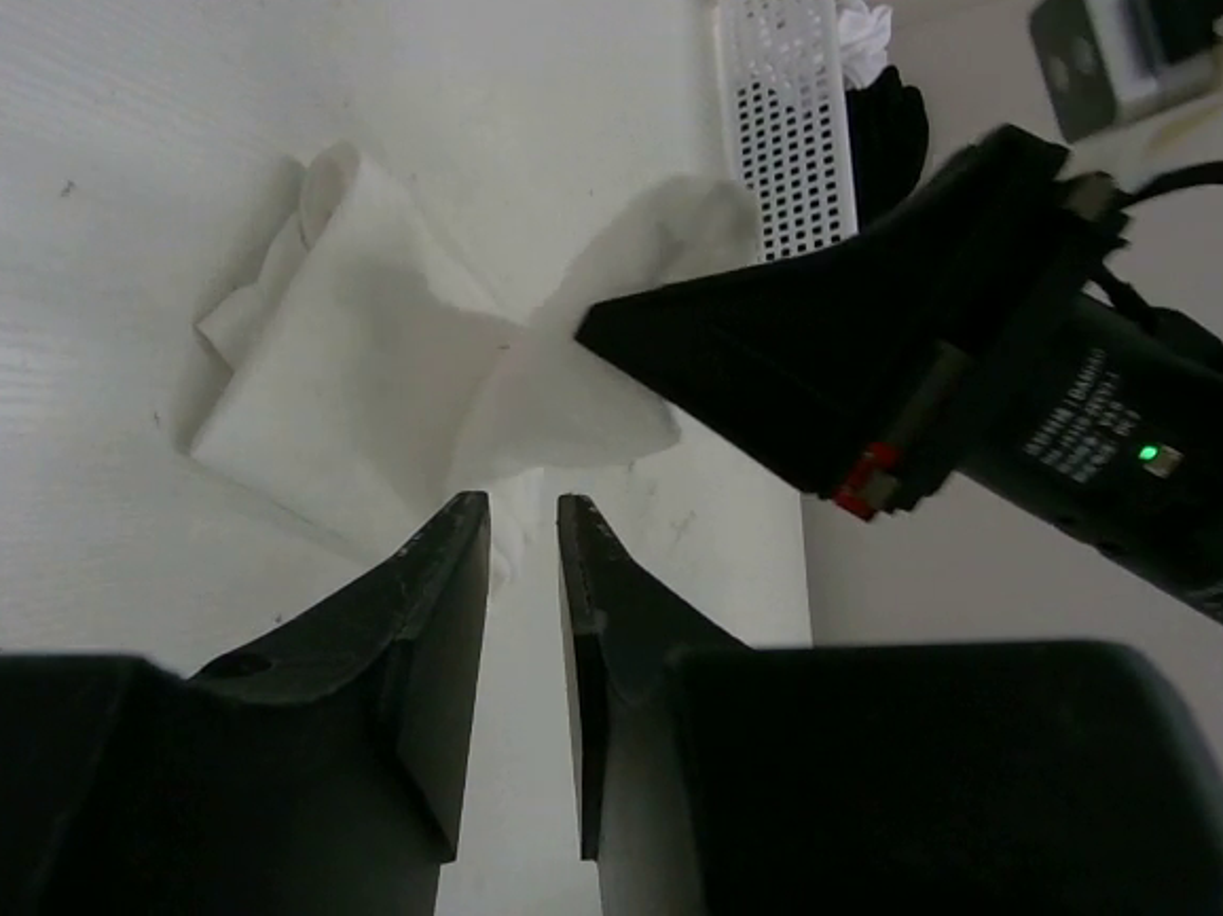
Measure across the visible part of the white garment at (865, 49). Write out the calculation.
Physical size ≈ 7.1 cm
Opposite edges: (865, 7), (865, 87)
Size in the image = 87 − 7 = 80 px
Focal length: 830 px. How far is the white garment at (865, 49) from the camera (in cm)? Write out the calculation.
Depth = focal length × physical size ÷ size in the image = 830 × 7.1 ÷ 80 = 73.7 cm
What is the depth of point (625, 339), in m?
0.231
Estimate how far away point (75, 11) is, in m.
0.220
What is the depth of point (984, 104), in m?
0.799
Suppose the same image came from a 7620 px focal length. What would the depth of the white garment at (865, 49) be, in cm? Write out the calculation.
Depth = focal length × physical size ÷ size in the image = 7620 × 7.1 ÷ 80 = 676.3 cm
